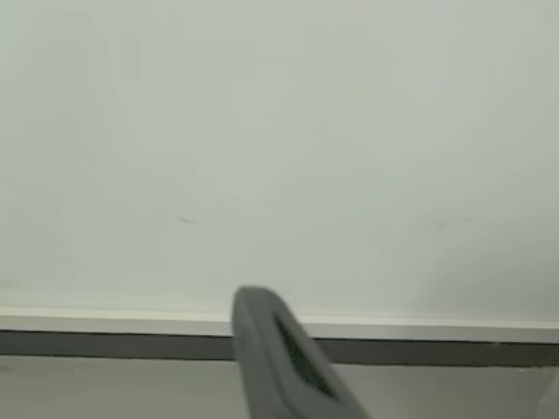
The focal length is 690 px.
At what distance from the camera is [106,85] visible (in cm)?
65.1

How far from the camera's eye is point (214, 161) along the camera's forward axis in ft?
2.379

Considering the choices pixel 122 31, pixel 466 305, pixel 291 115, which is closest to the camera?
pixel 122 31

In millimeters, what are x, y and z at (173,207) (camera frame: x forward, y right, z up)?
(737, -111, 3)

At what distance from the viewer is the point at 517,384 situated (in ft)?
3.156

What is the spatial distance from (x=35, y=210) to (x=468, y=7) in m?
0.464

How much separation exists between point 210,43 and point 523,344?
586mm

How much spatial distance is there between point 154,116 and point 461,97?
0.313 meters

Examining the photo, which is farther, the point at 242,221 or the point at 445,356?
the point at 445,356

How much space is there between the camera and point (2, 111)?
629 millimetres

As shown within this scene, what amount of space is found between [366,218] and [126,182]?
0.275 m

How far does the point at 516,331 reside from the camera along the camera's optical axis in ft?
3.145

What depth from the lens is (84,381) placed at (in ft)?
2.506

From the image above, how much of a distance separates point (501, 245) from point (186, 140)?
40.4 cm

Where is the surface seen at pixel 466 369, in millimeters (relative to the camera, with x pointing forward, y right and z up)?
(963, 232, -208)

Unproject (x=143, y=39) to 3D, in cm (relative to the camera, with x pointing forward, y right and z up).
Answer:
(64.1, -12.6, 16.0)

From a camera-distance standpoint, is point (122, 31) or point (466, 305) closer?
point (122, 31)

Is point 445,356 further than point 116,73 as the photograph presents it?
Yes

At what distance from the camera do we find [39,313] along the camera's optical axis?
745mm

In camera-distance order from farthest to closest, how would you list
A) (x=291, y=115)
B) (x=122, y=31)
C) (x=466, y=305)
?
1. (x=466, y=305)
2. (x=291, y=115)
3. (x=122, y=31)

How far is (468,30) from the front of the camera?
2.422 ft

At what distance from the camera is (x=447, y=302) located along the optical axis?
2.994 ft

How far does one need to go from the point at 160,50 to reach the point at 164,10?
0.037 meters
